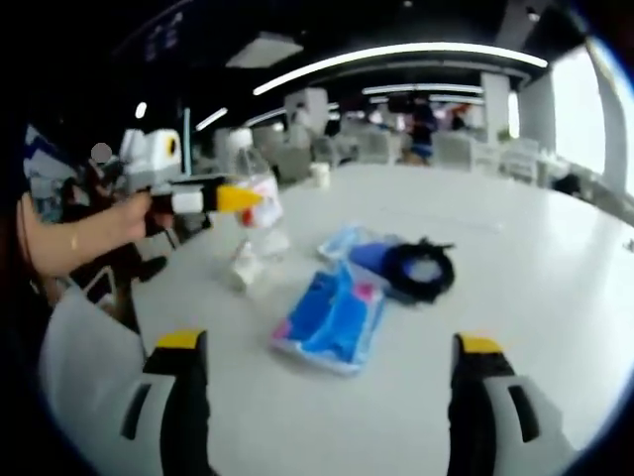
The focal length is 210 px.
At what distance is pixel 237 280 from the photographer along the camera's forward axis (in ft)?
0.951

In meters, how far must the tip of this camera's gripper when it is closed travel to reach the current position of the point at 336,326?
0.093

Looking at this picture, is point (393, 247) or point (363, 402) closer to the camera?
point (363, 402)

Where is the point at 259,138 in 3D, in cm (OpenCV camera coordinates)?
(-156.7, -239.9, 433.4)

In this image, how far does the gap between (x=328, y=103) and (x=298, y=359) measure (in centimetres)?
513.3

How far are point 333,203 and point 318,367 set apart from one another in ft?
1.533

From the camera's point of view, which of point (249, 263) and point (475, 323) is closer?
point (475, 323)

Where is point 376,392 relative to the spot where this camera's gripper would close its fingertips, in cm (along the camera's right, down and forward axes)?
(3.7, 8.9, 3.1)

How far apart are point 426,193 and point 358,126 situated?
3.325 m

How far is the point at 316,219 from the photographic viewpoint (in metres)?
0.514

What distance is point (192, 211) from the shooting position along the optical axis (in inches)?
7.42

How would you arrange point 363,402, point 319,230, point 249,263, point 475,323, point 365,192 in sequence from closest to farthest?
point 363,402
point 475,323
point 249,263
point 319,230
point 365,192

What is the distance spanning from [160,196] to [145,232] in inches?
2.74

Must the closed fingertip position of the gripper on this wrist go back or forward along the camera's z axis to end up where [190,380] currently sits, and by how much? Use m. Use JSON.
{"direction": "back", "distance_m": 0.073}

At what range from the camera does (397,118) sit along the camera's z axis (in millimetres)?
2429

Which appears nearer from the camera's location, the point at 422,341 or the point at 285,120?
the point at 422,341

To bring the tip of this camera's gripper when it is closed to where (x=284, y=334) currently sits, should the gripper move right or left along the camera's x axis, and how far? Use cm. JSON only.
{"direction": "left", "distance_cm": 5.7}

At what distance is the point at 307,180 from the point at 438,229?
631 millimetres

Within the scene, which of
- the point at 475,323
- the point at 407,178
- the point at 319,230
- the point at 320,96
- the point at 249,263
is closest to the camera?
the point at 475,323

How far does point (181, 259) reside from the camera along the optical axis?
445 millimetres

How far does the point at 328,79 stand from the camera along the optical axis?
12.423 ft

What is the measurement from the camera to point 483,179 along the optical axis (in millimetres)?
671

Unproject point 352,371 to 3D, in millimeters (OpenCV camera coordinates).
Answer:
(26, 130, 181)

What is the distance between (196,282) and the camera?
353 millimetres

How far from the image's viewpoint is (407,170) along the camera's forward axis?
2.859ft

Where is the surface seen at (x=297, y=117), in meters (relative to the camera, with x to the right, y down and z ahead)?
(-0.476, -2.067, 3.074)

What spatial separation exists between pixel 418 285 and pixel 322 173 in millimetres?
612
